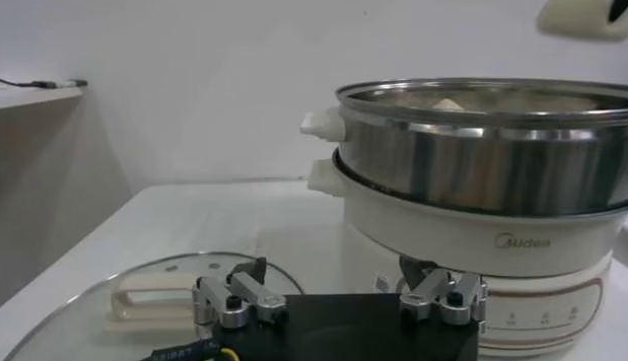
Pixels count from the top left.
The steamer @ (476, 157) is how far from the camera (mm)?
Approximately 226 mm.

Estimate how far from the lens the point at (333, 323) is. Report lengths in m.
Maybe 0.150 m.

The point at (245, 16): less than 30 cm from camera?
no

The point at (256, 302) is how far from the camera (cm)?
Somewhere near 15.8 cm.

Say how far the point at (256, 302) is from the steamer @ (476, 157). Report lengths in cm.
Roughly 17.1 cm.

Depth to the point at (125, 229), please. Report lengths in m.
Approximately 0.545 m.

